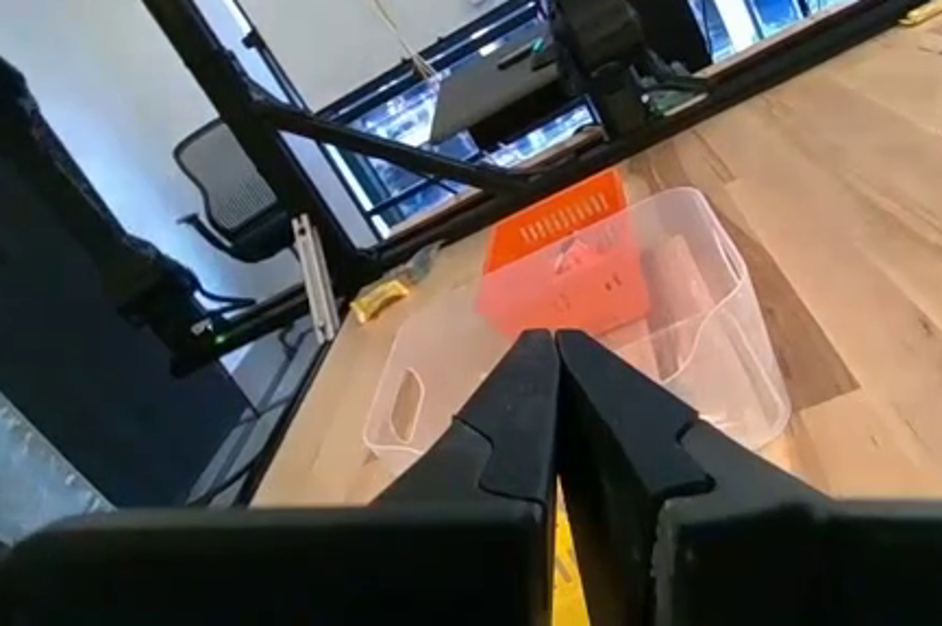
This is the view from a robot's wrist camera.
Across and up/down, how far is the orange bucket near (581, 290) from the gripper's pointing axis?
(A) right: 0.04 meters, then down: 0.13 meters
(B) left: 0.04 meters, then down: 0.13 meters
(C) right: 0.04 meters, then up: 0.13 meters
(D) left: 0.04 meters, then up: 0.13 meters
A
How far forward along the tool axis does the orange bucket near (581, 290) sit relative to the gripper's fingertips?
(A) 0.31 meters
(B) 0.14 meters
A
